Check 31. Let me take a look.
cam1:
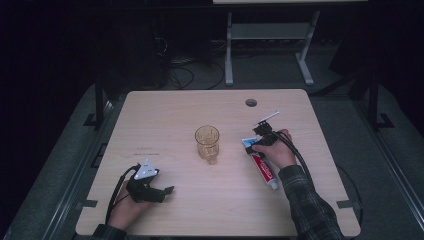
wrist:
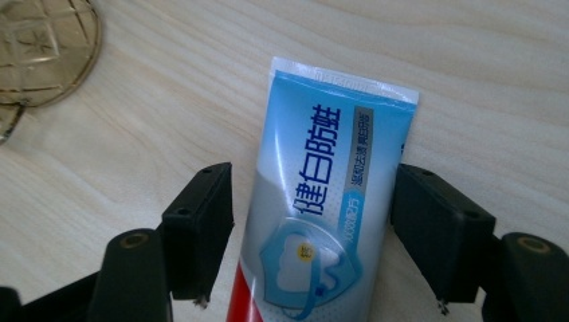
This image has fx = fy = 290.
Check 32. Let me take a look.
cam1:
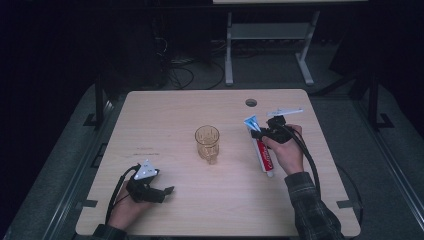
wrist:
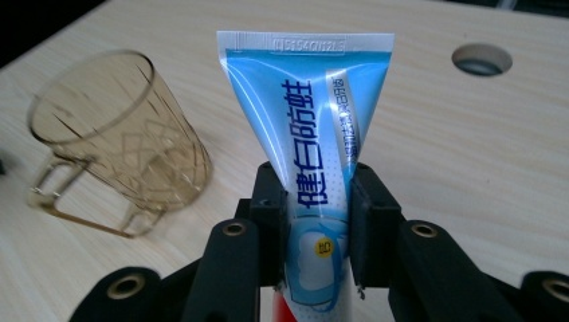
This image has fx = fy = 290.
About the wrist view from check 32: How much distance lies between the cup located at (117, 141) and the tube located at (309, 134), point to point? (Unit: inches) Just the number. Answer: 5.1
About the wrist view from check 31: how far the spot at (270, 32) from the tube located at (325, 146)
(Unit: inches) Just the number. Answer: 2.5
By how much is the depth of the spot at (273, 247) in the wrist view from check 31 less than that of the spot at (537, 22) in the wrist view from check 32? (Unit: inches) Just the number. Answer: 7.4
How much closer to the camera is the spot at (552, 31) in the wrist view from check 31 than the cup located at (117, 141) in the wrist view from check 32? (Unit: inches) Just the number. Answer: 2.0
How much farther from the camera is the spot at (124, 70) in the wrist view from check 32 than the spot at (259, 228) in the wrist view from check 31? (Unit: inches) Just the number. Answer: 4.0
